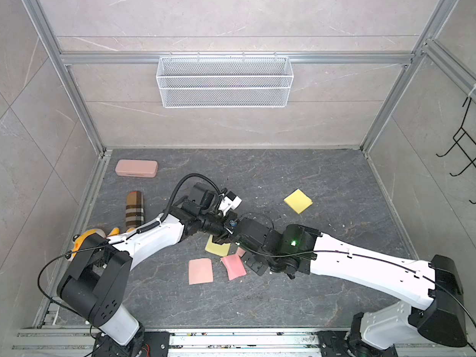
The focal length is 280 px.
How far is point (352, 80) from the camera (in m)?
1.024
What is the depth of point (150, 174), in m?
1.125
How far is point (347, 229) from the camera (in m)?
0.985
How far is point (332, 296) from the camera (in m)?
0.843
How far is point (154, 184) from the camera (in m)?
1.113
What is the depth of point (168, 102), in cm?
97.6
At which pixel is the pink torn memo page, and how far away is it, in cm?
(200, 269), 88.9 cm
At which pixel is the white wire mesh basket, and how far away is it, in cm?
(243, 85), 90.2 cm
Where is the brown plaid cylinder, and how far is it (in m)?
(134, 200), 1.020 m
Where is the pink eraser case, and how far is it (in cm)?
(147, 168), 113.2 cm
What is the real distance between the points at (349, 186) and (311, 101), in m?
0.370
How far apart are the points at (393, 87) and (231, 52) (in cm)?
62.4
